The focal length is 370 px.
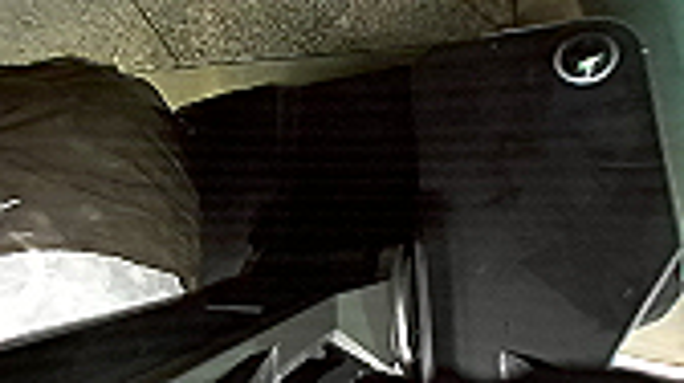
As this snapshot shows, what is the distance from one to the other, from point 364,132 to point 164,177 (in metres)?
0.24

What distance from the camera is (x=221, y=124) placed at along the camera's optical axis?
1.821ft

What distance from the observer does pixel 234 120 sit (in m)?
0.55

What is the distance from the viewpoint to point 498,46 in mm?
409

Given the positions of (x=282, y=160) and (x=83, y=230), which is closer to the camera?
(x=83, y=230)

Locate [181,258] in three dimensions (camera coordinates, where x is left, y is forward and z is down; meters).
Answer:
(0.150, 0.345, 0.063)

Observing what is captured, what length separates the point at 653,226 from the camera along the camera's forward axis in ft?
1.08

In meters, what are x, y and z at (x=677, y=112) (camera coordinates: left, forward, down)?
(-0.340, 0.369, -0.080)

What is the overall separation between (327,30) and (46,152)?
59.0 cm

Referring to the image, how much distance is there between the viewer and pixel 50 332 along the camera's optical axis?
17.2cm

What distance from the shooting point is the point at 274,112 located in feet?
1.75

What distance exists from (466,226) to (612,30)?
241 millimetres

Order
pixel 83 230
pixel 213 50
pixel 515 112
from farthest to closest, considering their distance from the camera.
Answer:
pixel 213 50 > pixel 515 112 > pixel 83 230

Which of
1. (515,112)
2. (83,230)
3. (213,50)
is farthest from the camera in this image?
(213,50)

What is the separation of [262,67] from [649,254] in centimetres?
75.4

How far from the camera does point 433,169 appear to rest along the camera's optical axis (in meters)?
0.42

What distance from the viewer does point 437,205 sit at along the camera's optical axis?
40.5cm

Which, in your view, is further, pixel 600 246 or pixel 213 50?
pixel 213 50

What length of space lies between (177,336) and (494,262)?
30.7 centimetres

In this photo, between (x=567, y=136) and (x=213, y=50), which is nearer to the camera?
(x=567, y=136)

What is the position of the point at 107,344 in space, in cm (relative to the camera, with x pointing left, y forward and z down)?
(10.4, 16.4, 6.8)

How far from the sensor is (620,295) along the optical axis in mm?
333

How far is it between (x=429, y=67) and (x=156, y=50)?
0.74 m
